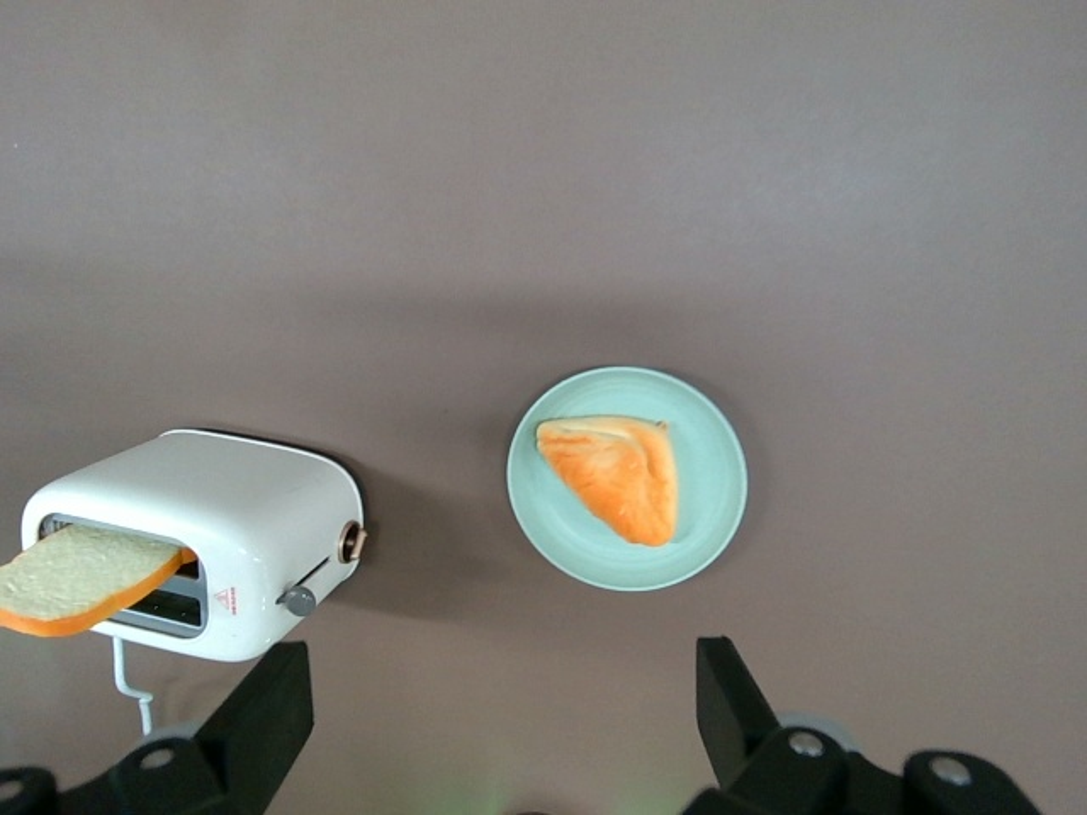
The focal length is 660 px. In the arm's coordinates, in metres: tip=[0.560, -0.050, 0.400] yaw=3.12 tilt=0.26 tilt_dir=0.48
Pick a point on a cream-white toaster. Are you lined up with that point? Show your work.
Cream-white toaster: at (206, 537)
Spot straight below the gripper: (651, 352)
Error right in the image ≈ -0.308 m
Error up in the image ≈ -0.115 m
Image right, in the arm's axes = (cos(yaw), sin(yaw)) = (cos(3.12), sin(3.12)) = (-1.000, 0.022)
Image up, in the arm's axes = (-sin(yaw), cos(yaw)) = (-0.022, -1.000)
Move = error right · image right + error up · image up = -0.308 · (-1.000, 0.022) + (-0.115) · (-0.022, -1.000) = (0.311, 0.108) m
Target = tip + move = (0.560, -0.050) + (0.311, 0.108) = (0.871, 0.058) m
Length of the move = √(0.311² + 0.108²) = 0.329 m
Lined up (within 0.02 m)? 0.329 ≥ 0.02, so no
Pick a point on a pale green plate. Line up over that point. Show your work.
Pale green plate: at (714, 510)
Spot straight below the gripper: (651, 352)
Error right in the image ≈ 0.056 m
Error up in the image ≈ -0.131 m
Image right, in the arm's axes = (cos(yaw), sin(yaw)) = (cos(3.12), sin(3.12)) = (-1.000, 0.022)
Image up, in the arm's axes = (-sin(yaw), cos(yaw)) = (-0.022, -1.000)
Move = error right · image right + error up · image up = 0.056 · (-1.000, 0.022) + (-0.131) · (-0.022, -1.000) = (-0.053, 0.132) m
Target = tip + move = (0.560, -0.050) + (-0.053, 0.132) = (0.507, 0.082) m
Length of the move = √((-0.053)² + 0.132²) = 0.142 m
Lined up before the move (within 0.02 m)? 0.142 ≥ 0.02, so no
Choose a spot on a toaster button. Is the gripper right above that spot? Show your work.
Toaster button: at (298, 601)
Spot straight below the gripper: (651, 352)
Error right in the image ≈ -0.250 m
Error up in the image ≈ -0.171 m
Image right, in the arm's axes = (cos(yaw), sin(yaw)) = (cos(3.12), sin(3.12)) = (-1.000, 0.022)
Image up, in the arm's axes = (-sin(yaw), cos(yaw)) = (-0.022, -1.000)
Move = error right · image right + error up · image up = -0.250 · (-1.000, 0.022) + (-0.171) · (-0.022, -1.000) = (0.254, 0.166) m
Target = tip + move = (0.560, -0.050) + (0.254, 0.166) = (0.814, 0.116) m
Length of the move = √(0.254² + 0.166²) = 0.303 m
Lined up (within 0.02 m)? 0.303 ≥ 0.02, so no
